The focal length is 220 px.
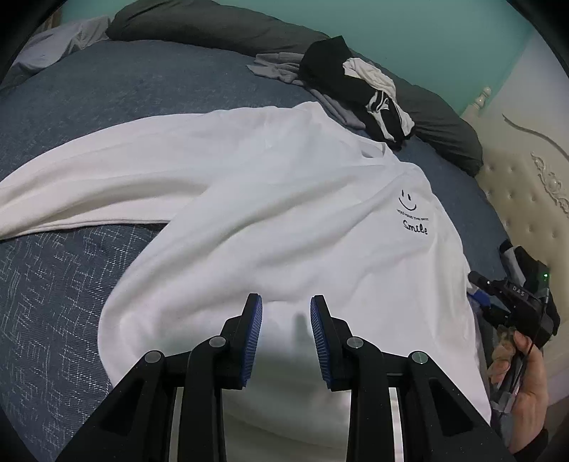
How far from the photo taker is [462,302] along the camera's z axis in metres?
0.21

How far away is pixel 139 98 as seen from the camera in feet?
0.70

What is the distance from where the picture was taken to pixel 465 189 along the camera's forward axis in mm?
643

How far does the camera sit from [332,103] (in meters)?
0.46

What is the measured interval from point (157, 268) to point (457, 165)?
119.0 centimetres

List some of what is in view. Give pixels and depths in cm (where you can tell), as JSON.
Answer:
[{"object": "dark grey bolster", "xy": [213, 32]}, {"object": "cream tufted headboard", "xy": [526, 199]}, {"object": "blue bed cover", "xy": [71, 284]}, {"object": "white long-sleeved shirt", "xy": [284, 213], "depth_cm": 17.5}]

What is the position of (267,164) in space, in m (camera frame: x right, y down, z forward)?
(-0.017, -0.072, 0.200)

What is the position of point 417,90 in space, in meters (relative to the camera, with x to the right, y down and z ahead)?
(0.583, -0.667, 0.674)

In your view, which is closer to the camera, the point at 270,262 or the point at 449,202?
the point at 270,262

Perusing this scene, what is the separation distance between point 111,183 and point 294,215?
151mm

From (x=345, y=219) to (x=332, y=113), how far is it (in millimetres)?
369

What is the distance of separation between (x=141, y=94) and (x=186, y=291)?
1.028ft

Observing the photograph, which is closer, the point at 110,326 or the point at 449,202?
the point at 110,326

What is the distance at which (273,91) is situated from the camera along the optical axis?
15.04 inches

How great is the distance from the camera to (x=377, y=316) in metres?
0.16

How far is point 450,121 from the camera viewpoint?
67.4 cm

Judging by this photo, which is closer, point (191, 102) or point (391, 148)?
point (191, 102)

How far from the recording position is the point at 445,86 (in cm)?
76.6
